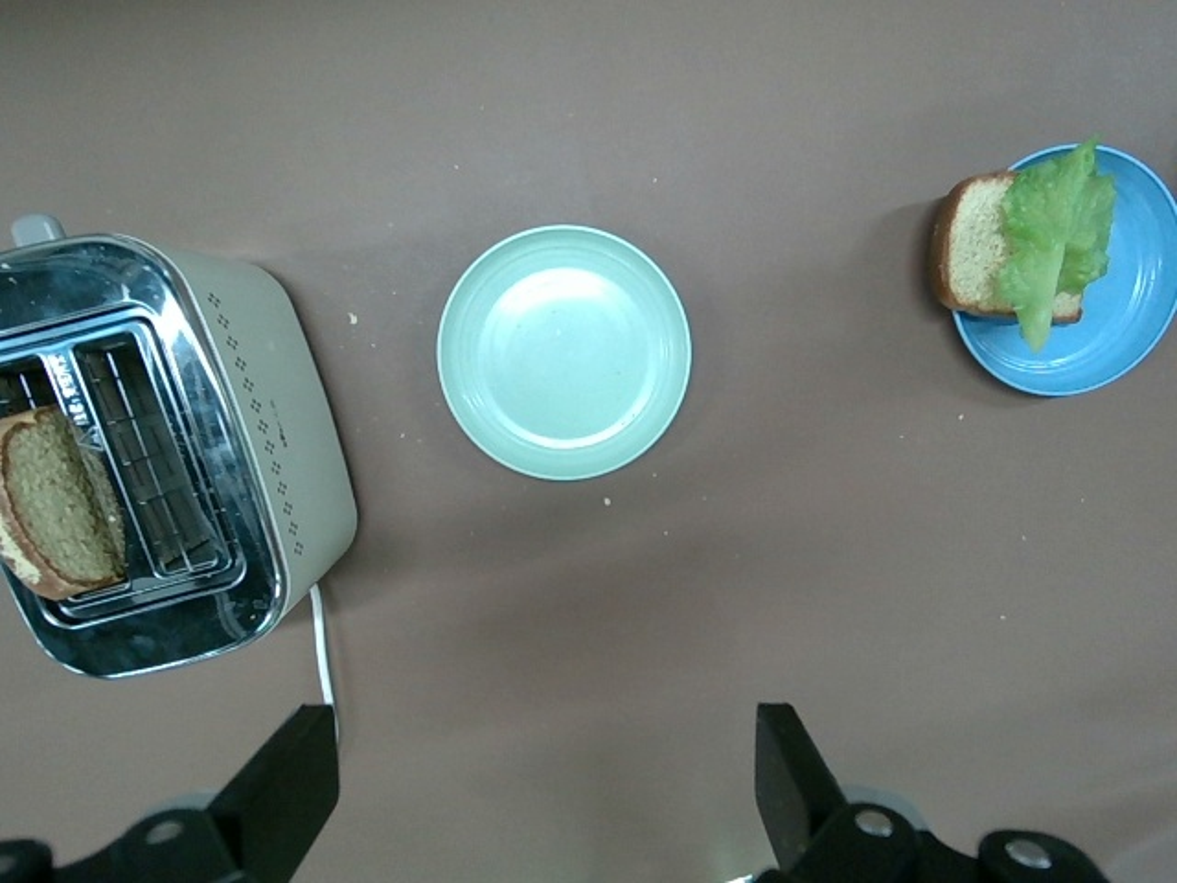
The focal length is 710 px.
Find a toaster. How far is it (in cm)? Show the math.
Location: (173, 354)
Edges: (173, 251), (183, 663)
Apparent size = sqrt((183 - 173)**2 + (663 - 251)**2) = 412 px
True size ~ 24.0 cm
Distance from the camera = focal length * true size / apparent size = 710 * 24.0 / 412 = 41.4 cm
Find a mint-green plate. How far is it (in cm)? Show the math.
Location: (565, 335)
Edges: (438, 353), (690, 353)
Apparent size = 690 - 438 = 252 px
True size ~ 19.9 cm
Distance from the camera = focal length * true size / apparent size = 710 * 19.9 / 252 = 56.1 cm
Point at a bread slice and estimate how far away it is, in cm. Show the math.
Location: (63, 538)
Edges: (62, 414), (62, 598)
Apparent size = 598 - 414 = 184 px
True size ~ 10.4 cm
Distance from the camera = focal length * true size / apparent size = 710 * 10.4 / 184 = 40.1 cm
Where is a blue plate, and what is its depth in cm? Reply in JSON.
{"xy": [1130, 304], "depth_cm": 59.1}
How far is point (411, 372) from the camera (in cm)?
57.9
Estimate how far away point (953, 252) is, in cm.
53.8
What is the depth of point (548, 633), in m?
0.623
